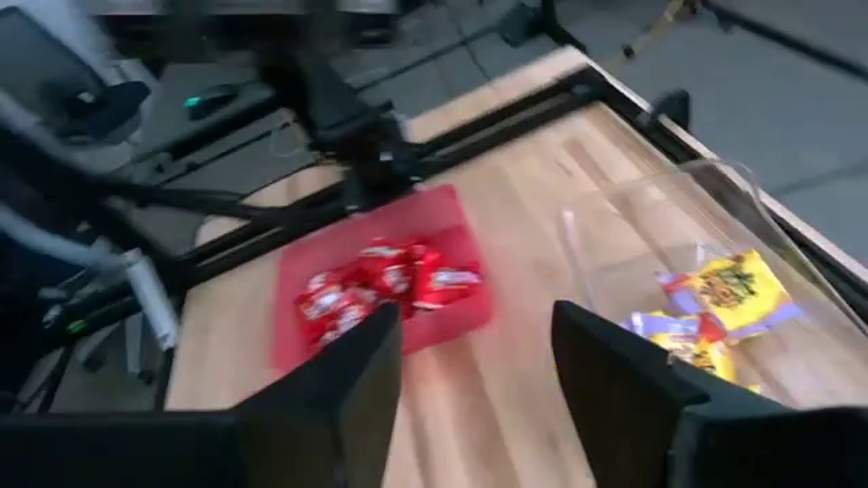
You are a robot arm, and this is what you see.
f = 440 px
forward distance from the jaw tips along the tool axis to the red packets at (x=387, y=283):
372 millimetres
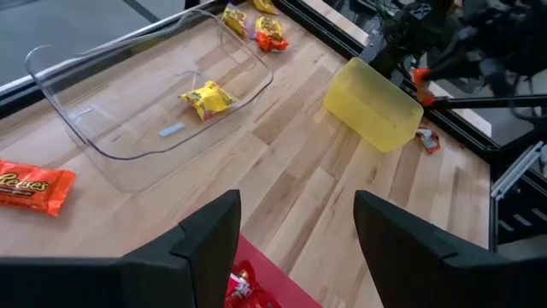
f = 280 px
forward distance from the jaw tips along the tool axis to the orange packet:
173 millimetres
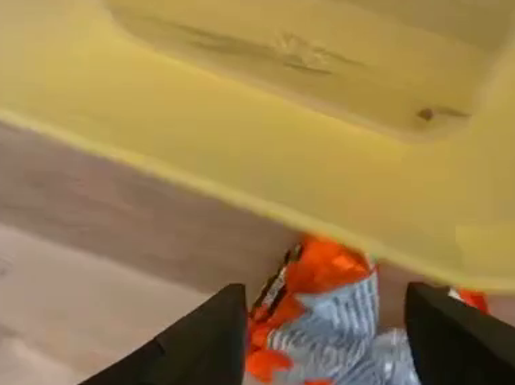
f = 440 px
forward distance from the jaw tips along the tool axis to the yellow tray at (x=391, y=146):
30 millimetres
